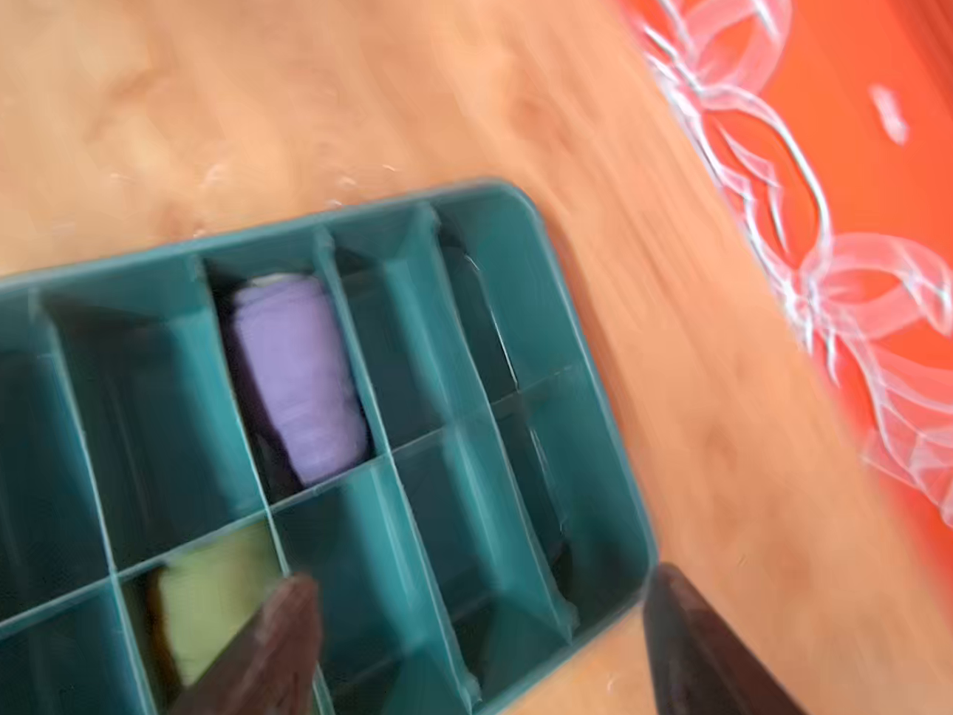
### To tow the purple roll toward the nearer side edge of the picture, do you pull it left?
Yes

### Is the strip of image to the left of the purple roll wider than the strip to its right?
No

